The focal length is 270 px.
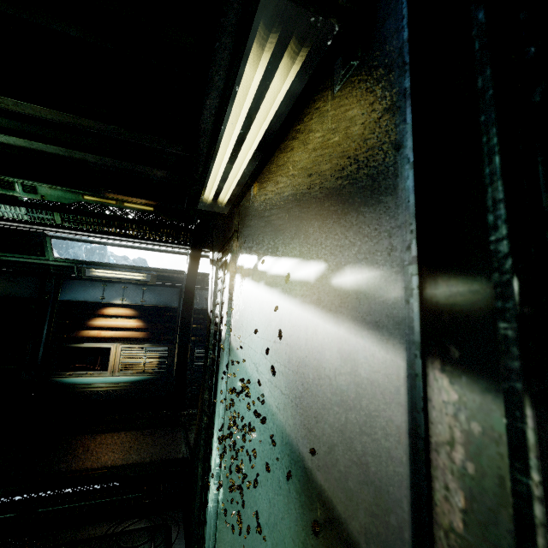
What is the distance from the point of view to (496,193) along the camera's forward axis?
421 millimetres

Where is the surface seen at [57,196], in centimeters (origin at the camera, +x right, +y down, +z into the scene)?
(-452, -162, 573)

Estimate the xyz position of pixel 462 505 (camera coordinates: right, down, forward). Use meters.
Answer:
(0.29, 0.35, 0.42)

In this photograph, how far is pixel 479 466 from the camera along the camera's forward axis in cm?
40

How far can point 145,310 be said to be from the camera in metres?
8.37

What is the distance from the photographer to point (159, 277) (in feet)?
27.5

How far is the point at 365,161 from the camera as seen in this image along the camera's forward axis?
2.40ft

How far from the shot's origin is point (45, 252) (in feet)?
23.4

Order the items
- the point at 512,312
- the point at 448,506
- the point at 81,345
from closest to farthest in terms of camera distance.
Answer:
the point at 512,312 < the point at 448,506 < the point at 81,345

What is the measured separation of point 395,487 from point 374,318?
331 millimetres

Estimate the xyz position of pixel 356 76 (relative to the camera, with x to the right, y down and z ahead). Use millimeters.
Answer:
(245, -586, 813)

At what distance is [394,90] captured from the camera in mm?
657

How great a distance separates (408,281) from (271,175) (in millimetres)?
1115

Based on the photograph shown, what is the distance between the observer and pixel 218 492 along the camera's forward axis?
181 cm

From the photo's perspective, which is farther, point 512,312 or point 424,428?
point 424,428

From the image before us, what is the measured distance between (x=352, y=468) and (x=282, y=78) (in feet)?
4.13

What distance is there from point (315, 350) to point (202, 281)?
8327 millimetres

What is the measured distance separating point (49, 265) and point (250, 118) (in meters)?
8.48

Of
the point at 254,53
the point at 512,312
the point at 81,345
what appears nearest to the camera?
the point at 512,312

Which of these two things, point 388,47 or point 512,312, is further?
point 388,47

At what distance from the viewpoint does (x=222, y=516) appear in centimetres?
167

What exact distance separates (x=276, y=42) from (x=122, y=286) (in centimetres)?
858
